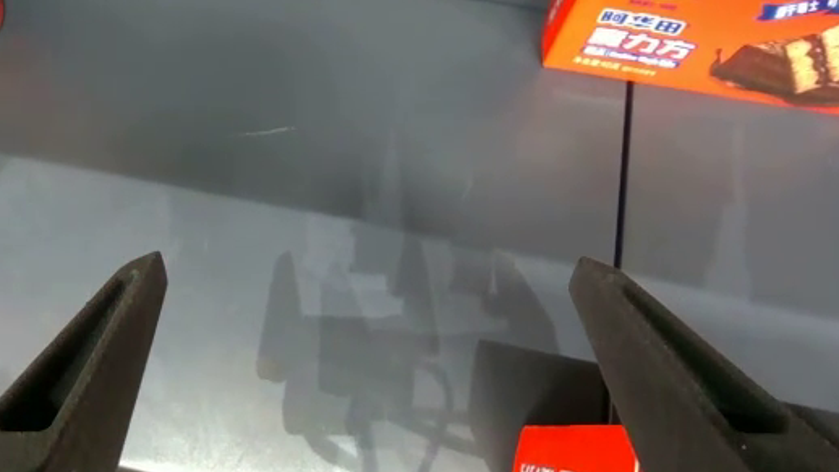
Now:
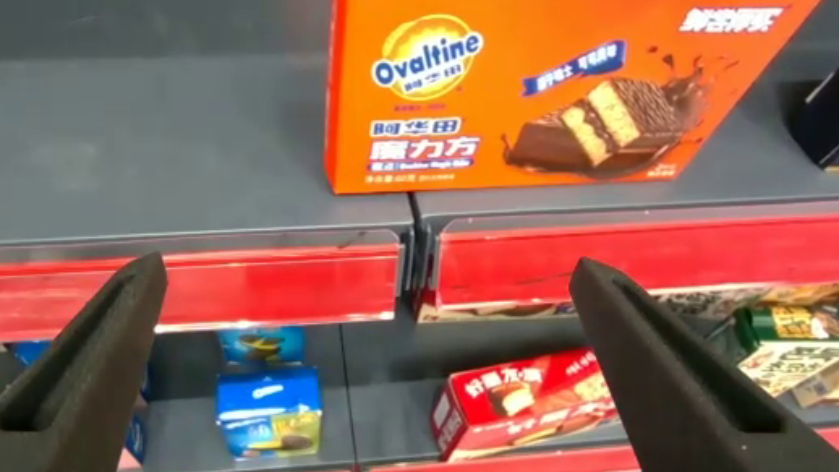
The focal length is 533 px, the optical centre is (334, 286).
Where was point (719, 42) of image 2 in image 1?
out of view
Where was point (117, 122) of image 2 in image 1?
[302, 327]
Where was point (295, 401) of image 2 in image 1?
hidden
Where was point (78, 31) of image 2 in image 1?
[276, 168]
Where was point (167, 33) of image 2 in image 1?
[372, 194]
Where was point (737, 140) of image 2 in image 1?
out of view
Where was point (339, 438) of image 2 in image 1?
hidden
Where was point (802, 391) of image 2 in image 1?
out of view
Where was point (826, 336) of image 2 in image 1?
out of view
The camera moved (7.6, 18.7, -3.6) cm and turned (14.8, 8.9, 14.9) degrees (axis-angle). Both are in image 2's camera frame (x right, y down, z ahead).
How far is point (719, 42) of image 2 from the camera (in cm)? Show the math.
In image 1: out of view, so can't triangulate
Depth ≈ 20.6 cm
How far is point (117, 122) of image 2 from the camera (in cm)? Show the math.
In image 1: (302, 327)
Lens distortion: small
Corrected for the turn = (302, 327) rotated by (-14.8, -8.9, -14.9) degrees = (245, 492)
Disparity in y = 492 - 122 = 370 px
Pixels from centre = 492 - 286 = 206 px
Depth = (focal length · move down - pixels from centre · move ahead) / disparity = (533 · 18.7 - 206 · (-3.6)) / 370 = (9967.1 - (-741.6)) / 370 = 10708.7 / 370 = 28.9 cm
